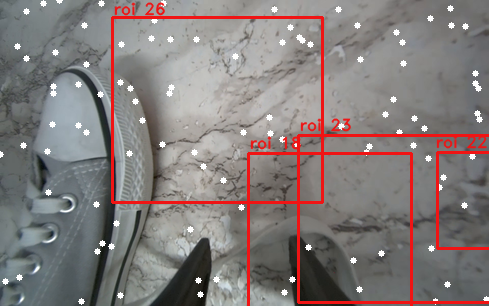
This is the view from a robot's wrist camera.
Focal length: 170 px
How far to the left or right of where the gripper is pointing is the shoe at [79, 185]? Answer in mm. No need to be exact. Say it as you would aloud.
left: ninety-four millimetres
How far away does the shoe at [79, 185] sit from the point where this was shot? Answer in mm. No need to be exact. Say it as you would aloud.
ninety-five millimetres
